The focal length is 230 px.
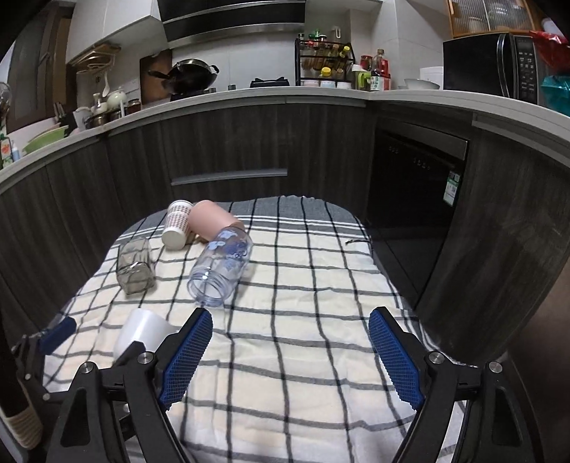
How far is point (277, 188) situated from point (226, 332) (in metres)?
0.914

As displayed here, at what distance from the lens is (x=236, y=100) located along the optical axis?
88.7 cm

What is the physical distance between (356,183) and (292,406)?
3.504 ft

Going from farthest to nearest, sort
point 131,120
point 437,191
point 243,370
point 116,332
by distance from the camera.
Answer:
point 131,120 > point 437,191 > point 116,332 > point 243,370

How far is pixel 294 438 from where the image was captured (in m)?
0.150

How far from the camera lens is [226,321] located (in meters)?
0.283

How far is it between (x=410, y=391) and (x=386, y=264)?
963mm

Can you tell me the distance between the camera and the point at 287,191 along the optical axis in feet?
3.685

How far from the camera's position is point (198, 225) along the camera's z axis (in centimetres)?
42.6

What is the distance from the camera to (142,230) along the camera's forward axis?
512 mm

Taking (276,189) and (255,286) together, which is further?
(276,189)

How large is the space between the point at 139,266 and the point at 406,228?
2.592ft

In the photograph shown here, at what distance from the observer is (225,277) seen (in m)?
0.292

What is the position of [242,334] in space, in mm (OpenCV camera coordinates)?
(-54, 126, 261)

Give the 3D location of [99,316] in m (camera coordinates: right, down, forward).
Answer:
(-0.309, 0.132, 0.269)

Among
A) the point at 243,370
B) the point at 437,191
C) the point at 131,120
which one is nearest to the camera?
the point at 243,370

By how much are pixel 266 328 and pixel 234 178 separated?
0.914 m

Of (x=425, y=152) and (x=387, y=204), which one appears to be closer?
(x=425, y=152)

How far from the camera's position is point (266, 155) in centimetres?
103.0

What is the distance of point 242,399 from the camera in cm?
18.8

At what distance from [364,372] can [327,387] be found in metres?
0.046

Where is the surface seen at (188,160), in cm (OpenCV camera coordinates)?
(-46.7, -35.2, 102.0)

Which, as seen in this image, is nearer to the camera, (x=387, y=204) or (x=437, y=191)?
(x=437, y=191)
